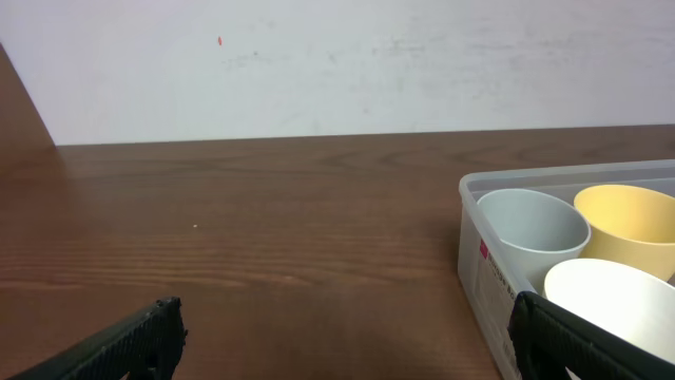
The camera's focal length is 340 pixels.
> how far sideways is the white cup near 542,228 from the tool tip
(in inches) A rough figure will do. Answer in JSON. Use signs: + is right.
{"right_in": 6}
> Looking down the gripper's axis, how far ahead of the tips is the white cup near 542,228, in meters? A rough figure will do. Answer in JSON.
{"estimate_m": 0.16}
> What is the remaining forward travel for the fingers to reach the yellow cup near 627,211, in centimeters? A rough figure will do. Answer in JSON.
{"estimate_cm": 17}
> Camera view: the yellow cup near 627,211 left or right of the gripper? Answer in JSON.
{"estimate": "right"}
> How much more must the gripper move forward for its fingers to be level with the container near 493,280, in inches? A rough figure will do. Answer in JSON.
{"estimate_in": 4}
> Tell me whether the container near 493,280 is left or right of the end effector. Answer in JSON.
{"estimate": "right"}
